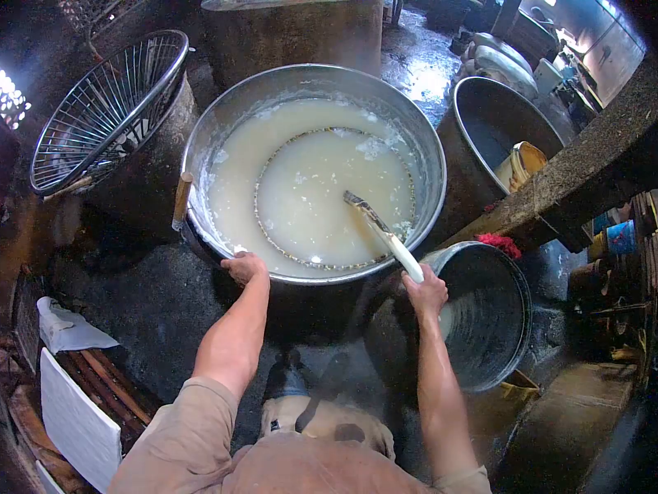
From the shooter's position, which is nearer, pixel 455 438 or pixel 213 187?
pixel 455 438

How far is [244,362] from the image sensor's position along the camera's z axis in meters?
0.291

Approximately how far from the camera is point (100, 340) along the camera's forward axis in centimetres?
81.7

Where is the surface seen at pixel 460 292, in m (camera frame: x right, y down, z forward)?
(0.656, 0.224, 1.127)

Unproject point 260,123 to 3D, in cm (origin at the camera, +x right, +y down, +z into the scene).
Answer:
(-25.7, -47.6, 86.6)

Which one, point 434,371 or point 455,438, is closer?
point 455,438

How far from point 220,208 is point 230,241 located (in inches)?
4.79

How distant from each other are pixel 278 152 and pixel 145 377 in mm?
1204

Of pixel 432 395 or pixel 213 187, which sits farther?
pixel 213 187

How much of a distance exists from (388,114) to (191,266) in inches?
50.12

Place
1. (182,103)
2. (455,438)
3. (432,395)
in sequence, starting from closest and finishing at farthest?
(455,438) < (432,395) < (182,103)

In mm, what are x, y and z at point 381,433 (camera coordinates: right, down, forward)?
(133, 437, 471)

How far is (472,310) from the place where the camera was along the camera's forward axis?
1.000 m

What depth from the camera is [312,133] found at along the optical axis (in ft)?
2.825

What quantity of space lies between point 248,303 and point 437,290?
0.373 meters

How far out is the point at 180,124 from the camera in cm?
76.7

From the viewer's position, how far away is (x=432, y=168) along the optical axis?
2.415 ft

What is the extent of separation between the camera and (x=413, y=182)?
82.6cm

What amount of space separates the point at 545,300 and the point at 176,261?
2.510 meters

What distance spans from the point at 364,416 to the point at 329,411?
0.092m

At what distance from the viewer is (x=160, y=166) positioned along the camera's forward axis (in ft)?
2.626

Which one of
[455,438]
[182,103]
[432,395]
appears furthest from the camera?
[182,103]

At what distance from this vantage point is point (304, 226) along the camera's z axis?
2.542 ft
